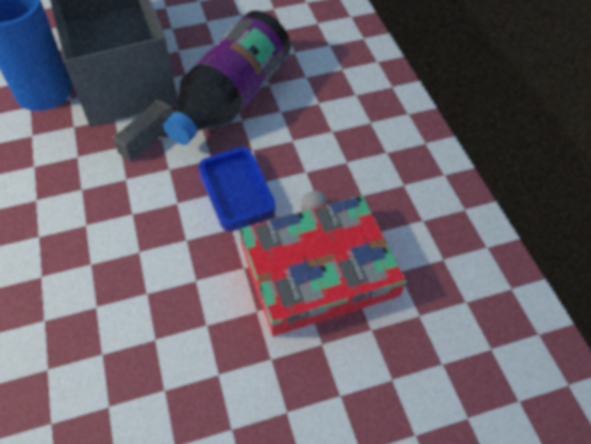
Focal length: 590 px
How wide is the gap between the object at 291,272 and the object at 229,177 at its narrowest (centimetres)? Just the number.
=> 1.7
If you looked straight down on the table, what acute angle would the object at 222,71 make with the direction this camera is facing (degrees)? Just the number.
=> 28
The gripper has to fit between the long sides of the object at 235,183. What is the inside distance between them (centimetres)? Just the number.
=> 4.4
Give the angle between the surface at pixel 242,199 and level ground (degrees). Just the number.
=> 0
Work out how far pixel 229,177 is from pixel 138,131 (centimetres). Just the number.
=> 10.1
